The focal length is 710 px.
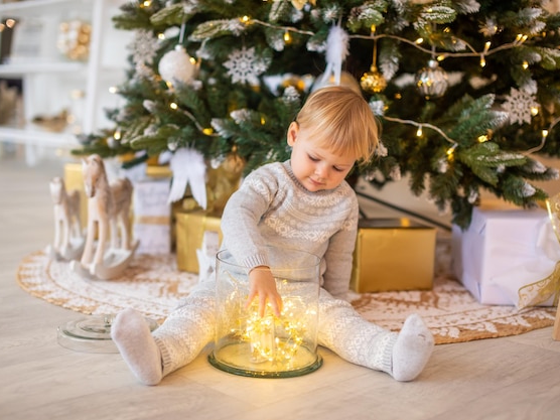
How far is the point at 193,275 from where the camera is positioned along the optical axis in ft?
5.51

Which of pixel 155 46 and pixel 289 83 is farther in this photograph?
pixel 289 83

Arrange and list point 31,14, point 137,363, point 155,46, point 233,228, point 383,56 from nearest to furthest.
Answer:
point 137,363 < point 233,228 < point 383,56 < point 155,46 < point 31,14

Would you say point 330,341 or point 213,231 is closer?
point 330,341

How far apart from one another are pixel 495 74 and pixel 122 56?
2093mm

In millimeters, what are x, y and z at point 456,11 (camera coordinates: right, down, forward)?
(354, -398, 1437)

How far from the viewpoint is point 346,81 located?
4.97ft

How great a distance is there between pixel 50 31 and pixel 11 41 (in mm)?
1966

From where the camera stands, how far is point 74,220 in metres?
1.85

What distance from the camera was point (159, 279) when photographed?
1.63 metres

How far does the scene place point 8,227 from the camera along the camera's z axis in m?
2.13

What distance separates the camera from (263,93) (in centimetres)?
178

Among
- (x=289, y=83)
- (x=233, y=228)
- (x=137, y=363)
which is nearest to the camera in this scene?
(x=137, y=363)

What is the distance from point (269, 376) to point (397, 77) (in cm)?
102

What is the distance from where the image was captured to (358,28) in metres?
1.42

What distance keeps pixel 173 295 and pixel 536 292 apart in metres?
0.74

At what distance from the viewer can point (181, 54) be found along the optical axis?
63.1 inches

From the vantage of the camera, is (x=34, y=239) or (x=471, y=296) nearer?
(x=471, y=296)

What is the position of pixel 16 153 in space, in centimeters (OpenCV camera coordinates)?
(-163, -35, 441)

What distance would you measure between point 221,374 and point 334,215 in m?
0.39

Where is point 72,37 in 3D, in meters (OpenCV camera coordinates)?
(-0.93, -0.77, 3.17)

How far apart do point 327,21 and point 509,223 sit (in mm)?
560

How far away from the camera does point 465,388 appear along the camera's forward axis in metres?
1.04
